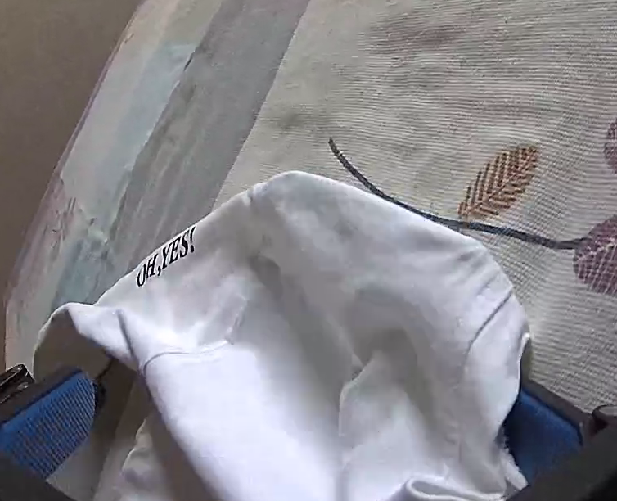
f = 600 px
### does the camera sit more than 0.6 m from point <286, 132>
Nope

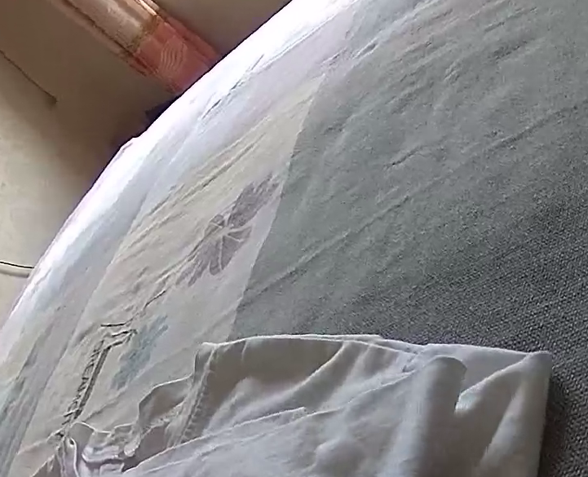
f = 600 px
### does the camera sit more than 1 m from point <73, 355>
Nope

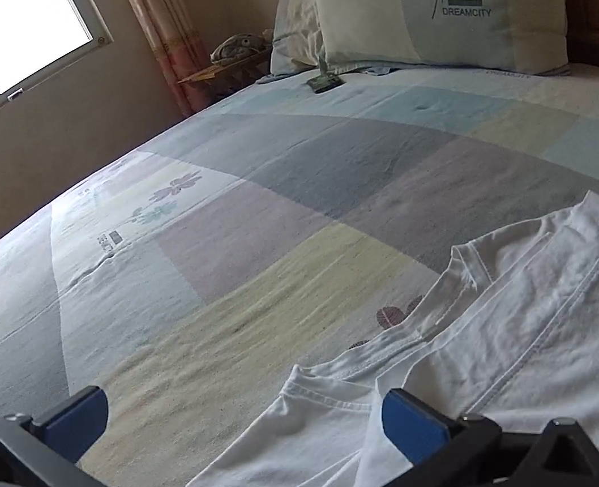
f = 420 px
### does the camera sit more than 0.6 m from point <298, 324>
Nope

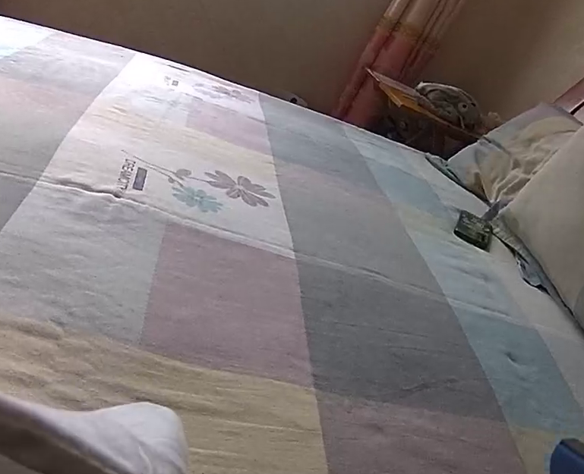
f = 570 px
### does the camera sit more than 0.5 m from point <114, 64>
Yep

